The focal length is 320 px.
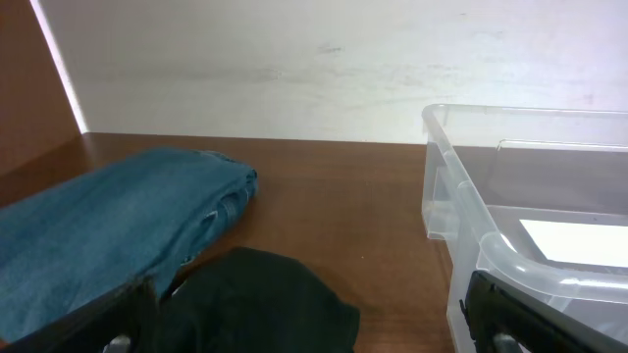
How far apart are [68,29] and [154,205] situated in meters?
0.481

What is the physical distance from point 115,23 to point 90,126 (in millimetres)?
236

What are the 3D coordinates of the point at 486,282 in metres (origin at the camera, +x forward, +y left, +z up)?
(0.085, -0.046, -0.029)

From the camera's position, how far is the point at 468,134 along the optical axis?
38.1 cm

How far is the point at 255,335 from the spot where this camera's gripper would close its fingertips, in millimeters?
159

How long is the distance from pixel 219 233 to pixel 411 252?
0.216m

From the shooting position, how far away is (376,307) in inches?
11.51

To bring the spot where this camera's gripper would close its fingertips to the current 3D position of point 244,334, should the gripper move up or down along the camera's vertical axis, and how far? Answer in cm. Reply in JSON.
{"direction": "down", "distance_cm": 8.0}

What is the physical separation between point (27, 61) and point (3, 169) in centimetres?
19.4

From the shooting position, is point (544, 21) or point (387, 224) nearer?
point (387, 224)

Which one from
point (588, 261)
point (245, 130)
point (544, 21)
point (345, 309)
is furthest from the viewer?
point (245, 130)

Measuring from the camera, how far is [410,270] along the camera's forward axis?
13.11 inches

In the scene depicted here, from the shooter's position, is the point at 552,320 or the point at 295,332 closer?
the point at 552,320

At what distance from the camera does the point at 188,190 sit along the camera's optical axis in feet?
1.148

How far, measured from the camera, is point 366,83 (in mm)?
569

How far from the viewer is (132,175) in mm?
395

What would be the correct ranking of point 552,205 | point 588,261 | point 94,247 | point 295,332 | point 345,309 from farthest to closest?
point 552,205 > point 588,261 > point 94,247 > point 345,309 > point 295,332

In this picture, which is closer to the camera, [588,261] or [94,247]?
[94,247]

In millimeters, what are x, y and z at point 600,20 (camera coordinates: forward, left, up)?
(485, -436, 241)

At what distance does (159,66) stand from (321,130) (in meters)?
0.326

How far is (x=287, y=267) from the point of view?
11.24 inches

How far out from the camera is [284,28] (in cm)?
53.7

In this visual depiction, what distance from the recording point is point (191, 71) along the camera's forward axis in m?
0.589

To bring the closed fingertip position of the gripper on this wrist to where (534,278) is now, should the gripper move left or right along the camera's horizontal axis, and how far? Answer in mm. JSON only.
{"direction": "right", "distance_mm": 105}

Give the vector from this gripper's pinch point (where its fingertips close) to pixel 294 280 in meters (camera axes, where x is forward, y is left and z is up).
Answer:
(0.176, 0.017, -0.054)

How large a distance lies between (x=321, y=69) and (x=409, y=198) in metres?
0.277

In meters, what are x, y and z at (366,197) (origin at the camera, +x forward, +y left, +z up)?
(0.455, -0.072, -0.029)
